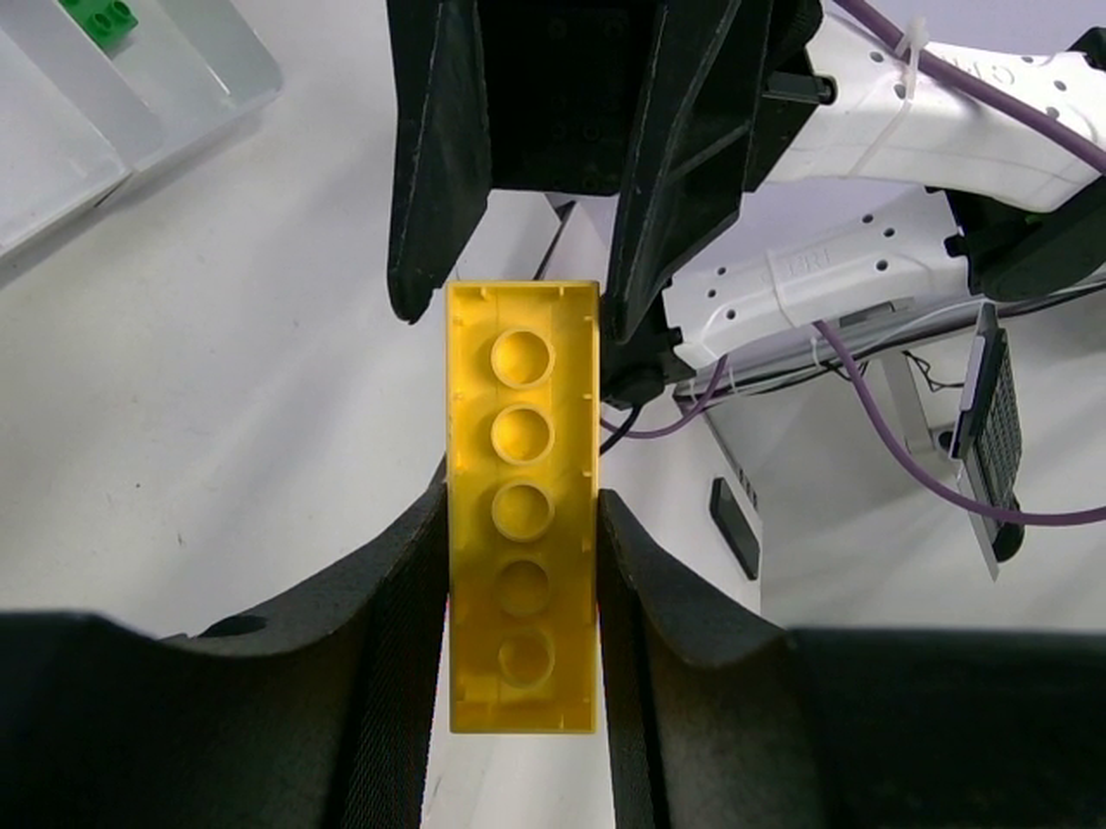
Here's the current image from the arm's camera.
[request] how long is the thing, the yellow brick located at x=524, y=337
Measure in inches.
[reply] 3.6
